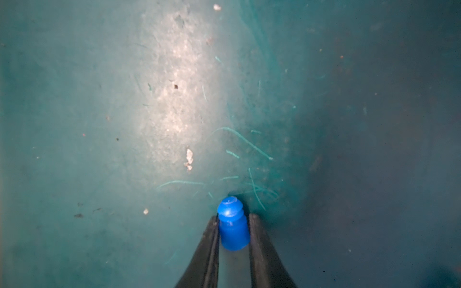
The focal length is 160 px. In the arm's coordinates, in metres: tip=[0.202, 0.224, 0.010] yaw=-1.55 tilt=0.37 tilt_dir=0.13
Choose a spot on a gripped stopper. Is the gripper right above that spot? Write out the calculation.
Gripped stopper: pixel (233, 231)
Going straight down, the gripper lands at: (231, 226)
Offset right in the image ≈ 0.002 m
Offset up in the image ≈ 0.004 m
Image right, in the arm's axes = (cos(yaw), sin(yaw)) = (cos(-1.55), sin(-1.55)) = (0.021, -1.000)
Image up, in the arm's axes = (-sin(yaw), cos(yaw)) = (1.000, 0.021)
Move = offset right × image right + offset up × image up = 0.002 × (0.021, -1.000) + 0.004 × (1.000, 0.021) = (0.004, -0.002) m
Goal = tip + move = (0.202, 0.224) + (0.004, -0.002) = (0.206, 0.222) m
Distance to move = √(0.004² + (-0.002)²) = 0.004 m
Lined up (within 0.02 m)? 0.004 < 0.02, so yes
